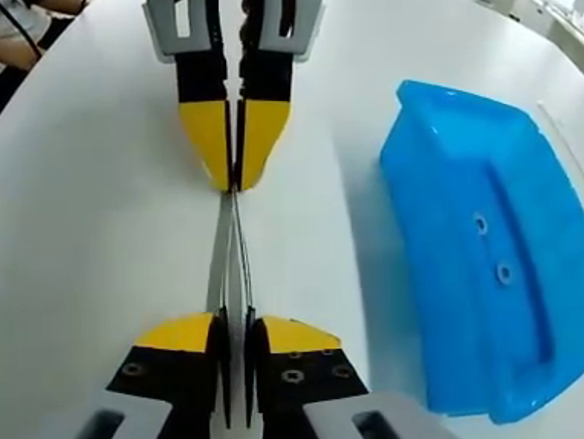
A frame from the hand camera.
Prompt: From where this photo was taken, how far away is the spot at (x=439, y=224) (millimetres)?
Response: 134 millimetres

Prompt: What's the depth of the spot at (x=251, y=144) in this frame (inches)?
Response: 5.7 inches

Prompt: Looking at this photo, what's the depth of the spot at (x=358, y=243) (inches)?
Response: 6.4 inches

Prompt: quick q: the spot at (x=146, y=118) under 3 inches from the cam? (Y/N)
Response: N

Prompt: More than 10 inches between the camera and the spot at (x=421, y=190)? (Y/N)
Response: N

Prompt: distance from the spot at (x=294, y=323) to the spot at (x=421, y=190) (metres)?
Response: 0.088 metres

